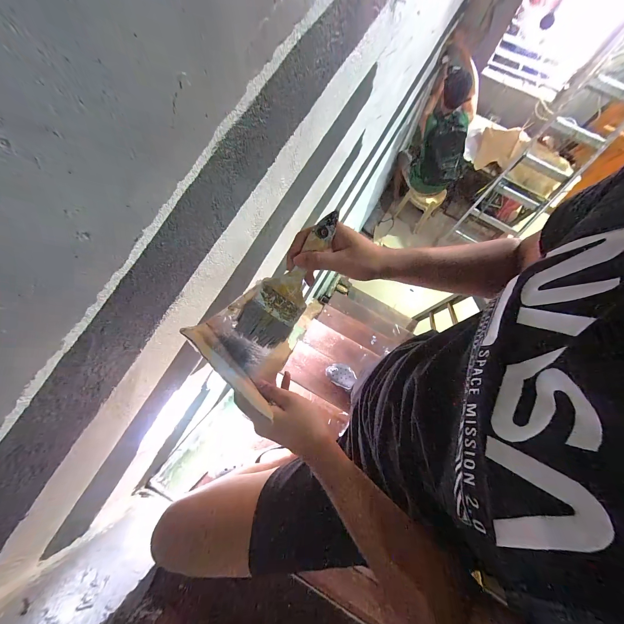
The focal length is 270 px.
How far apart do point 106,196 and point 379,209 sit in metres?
2.616

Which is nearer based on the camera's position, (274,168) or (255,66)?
(255,66)

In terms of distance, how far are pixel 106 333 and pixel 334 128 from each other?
855 mm

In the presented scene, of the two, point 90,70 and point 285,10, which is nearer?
point 90,70

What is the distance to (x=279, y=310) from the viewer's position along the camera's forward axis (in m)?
0.395

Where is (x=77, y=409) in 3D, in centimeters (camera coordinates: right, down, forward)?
(-39.5, 16.5, 45.6)

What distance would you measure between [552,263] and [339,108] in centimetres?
81.5

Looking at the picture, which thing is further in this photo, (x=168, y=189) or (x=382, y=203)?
(x=382, y=203)

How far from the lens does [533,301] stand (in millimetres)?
238

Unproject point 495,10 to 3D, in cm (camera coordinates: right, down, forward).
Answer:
(121.2, -199.4, 178.8)

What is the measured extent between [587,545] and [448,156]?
8.184 ft

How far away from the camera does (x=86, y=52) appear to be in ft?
0.659

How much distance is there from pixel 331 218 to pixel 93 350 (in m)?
0.415

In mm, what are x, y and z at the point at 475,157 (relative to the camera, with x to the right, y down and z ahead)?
(1285, -1217, 2130)

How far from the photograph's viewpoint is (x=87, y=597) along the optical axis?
52.8 centimetres

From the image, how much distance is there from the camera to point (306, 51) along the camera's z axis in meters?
0.539

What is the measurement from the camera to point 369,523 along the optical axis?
0.335m

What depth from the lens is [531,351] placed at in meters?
0.222

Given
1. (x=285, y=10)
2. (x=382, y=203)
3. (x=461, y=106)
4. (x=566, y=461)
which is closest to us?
(x=566, y=461)

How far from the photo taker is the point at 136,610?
61.3cm

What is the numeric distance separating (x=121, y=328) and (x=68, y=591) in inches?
21.36

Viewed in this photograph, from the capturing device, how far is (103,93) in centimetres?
22.3

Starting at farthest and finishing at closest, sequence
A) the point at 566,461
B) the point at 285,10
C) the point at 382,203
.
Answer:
the point at 382,203, the point at 285,10, the point at 566,461
